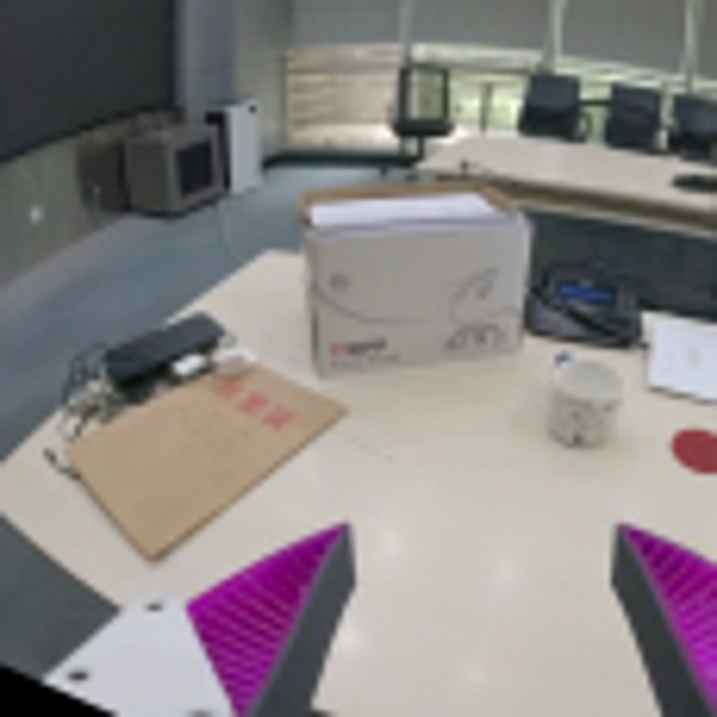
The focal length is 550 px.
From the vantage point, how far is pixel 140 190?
393.0 cm

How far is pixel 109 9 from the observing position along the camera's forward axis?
3039 millimetres

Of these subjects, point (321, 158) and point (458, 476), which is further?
point (321, 158)

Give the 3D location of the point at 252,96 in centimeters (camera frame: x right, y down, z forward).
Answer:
(-108.4, -234.4, 455.2)

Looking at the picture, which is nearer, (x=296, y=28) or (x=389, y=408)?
(x=389, y=408)

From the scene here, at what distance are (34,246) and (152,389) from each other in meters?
3.23

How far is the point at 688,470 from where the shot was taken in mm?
587

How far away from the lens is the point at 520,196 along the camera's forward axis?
1875 millimetres

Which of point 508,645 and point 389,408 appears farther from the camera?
point 389,408

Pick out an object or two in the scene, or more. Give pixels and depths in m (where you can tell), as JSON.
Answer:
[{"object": "white rectangular box", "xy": [414, 277], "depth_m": 0.741}, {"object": "small clear cup-like container", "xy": [582, 389]}]

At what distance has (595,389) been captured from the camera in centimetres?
68.4

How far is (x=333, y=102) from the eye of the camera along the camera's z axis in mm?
5189

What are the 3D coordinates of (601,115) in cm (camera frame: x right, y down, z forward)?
(223.4, -235.0, 447.1)

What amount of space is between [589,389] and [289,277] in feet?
2.21

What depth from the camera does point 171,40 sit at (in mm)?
3802

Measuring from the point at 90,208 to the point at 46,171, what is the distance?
1.802 feet

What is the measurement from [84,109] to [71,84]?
0.23 m

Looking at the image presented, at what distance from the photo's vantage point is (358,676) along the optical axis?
423 mm
